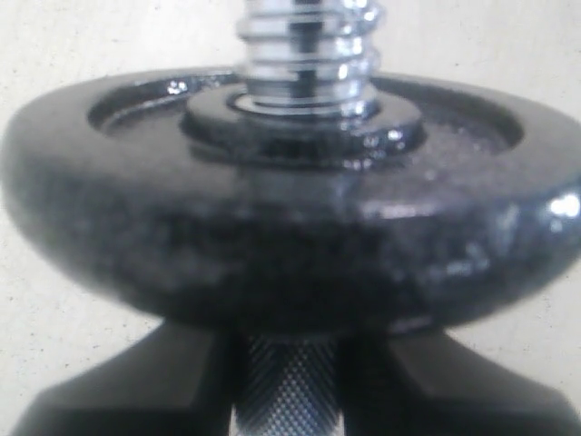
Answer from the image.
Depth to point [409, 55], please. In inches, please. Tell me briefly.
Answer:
Point [409, 55] sits 7.9 in from the camera.
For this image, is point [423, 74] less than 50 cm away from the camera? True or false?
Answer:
True.
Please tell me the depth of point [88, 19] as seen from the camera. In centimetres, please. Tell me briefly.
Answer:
Point [88, 19] lies at roughly 18.7 cm from the camera.
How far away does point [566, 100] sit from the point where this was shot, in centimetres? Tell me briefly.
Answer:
Point [566, 100] has a depth from the camera of 20.8 cm.
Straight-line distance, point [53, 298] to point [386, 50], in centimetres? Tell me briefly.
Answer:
The 3D distance between point [53, 298] and point [386, 50] comes to 17.6 cm.
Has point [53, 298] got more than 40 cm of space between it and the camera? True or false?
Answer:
False.
